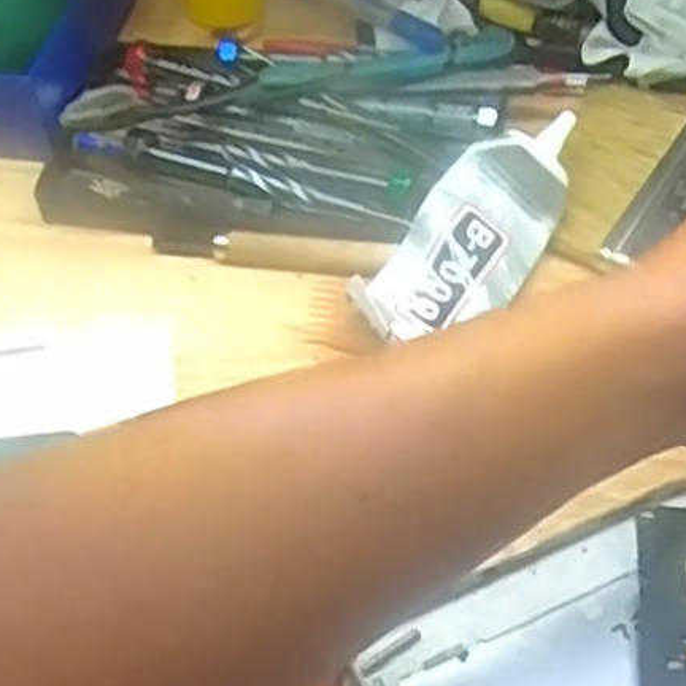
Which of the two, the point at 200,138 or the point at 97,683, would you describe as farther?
the point at 200,138

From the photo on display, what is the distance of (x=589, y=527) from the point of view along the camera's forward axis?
0.323 metres

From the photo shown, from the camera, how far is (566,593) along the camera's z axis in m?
0.312

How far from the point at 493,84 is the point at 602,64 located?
0.048 m

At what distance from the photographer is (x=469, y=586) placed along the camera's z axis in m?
0.315

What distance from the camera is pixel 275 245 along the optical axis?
39.1 cm

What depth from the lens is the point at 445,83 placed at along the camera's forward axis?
1.383ft

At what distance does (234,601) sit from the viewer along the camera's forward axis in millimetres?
200

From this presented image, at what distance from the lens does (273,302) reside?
15.50 inches

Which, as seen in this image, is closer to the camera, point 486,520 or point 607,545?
point 486,520

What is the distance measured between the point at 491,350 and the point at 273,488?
0.054 metres

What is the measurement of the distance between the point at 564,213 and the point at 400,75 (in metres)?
0.088

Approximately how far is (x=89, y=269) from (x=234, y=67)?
10.5 cm

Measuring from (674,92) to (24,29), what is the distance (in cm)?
26.0

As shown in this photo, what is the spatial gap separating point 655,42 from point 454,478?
29.1 cm

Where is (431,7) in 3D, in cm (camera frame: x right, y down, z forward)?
(3.6, -13.6, 43.5)

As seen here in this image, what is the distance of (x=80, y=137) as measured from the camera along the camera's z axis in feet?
1.387

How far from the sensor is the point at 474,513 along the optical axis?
0.735 feet

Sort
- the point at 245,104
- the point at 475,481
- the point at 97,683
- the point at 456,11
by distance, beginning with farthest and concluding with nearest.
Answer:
the point at 456,11, the point at 245,104, the point at 475,481, the point at 97,683

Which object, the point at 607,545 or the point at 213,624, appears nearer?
the point at 213,624

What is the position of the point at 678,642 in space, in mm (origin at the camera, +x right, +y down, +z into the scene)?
(95, 85, 298)

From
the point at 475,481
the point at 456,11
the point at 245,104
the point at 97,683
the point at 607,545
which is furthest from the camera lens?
the point at 456,11

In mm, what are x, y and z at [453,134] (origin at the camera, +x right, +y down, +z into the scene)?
(43, -81, 417)
